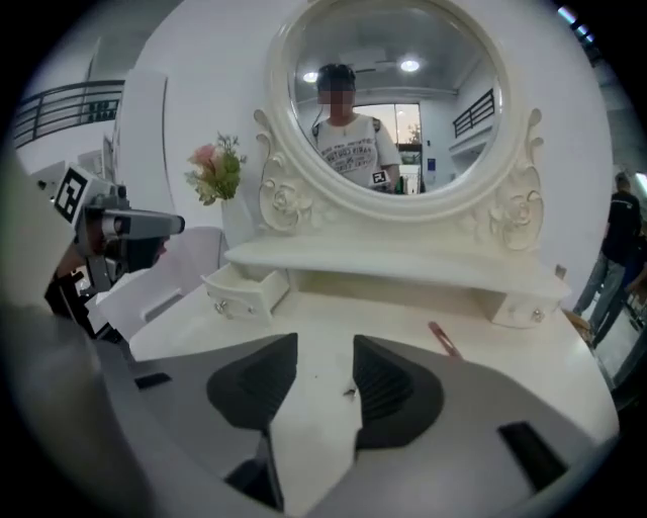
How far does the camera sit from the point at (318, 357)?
188mm
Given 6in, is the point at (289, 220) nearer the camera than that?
no
